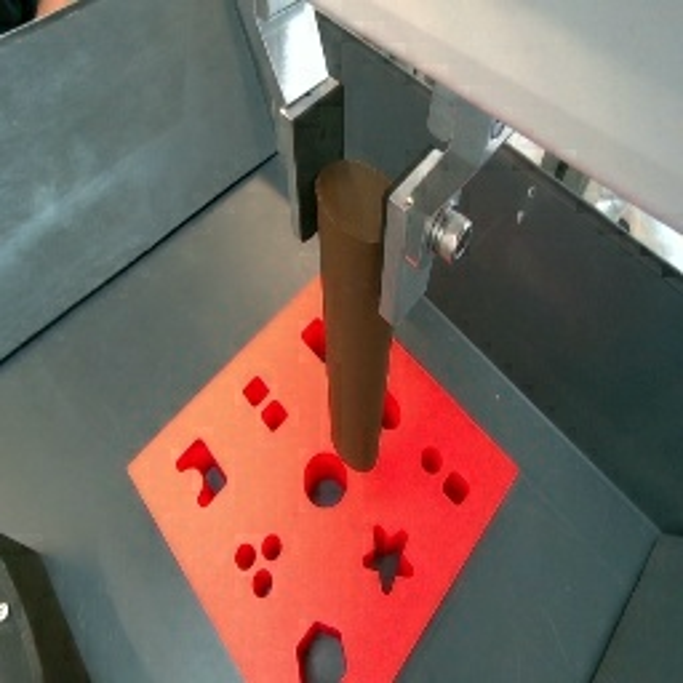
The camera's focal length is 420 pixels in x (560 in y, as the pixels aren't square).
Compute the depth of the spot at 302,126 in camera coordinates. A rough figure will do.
Approx. 14 centimetres
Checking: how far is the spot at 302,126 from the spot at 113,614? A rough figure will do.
Approx. 35 centimetres
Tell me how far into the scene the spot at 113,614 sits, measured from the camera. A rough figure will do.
Approx. 34 centimetres
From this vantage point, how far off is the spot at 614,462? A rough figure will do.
Approx. 37 centimetres
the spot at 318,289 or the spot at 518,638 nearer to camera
The spot at 518,638
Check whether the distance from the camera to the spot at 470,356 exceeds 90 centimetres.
No
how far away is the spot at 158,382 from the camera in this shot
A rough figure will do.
Approx. 43 centimetres
